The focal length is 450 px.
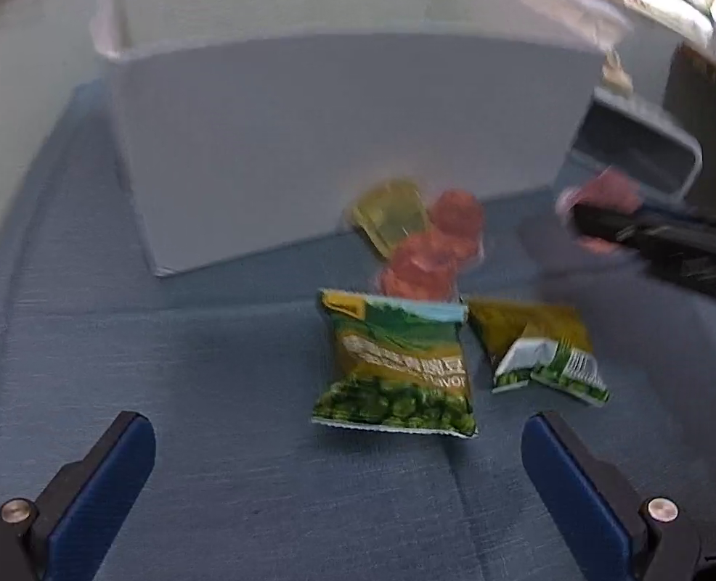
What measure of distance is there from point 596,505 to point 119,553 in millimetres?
159

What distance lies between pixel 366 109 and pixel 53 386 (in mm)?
192

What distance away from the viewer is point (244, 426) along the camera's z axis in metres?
0.17

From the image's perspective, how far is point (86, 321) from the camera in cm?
19.1

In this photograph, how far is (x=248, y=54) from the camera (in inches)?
5.76

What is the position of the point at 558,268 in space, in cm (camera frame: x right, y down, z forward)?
(12.5, -1.4, 25.8)

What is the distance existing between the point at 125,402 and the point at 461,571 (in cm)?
15.5

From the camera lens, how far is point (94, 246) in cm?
22.0

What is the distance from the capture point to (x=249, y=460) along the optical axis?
0.537 ft

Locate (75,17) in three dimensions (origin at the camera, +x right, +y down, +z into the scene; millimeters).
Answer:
(-318, -311, 362)

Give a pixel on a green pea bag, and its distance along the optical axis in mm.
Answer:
[396, 365], 172 mm

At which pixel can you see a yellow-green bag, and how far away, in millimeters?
(541, 354), 182 millimeters

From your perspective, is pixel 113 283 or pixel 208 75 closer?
pixel 208 75

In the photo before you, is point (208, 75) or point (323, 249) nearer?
point (208, 75)

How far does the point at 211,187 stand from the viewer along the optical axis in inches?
7.35

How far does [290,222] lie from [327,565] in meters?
0.16

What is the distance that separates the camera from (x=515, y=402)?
0.20 m

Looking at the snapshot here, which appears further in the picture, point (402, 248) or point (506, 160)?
point (506, 160)

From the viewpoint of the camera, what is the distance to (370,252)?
0.797 feet
